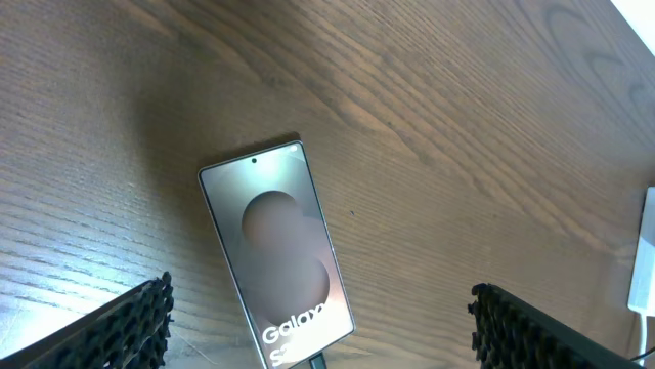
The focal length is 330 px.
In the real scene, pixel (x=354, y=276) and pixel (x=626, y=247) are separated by 51.6 centimeters, point to point.
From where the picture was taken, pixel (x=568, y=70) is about 43.6 centimeters away.
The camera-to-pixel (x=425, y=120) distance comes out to 31.9 centimeters.
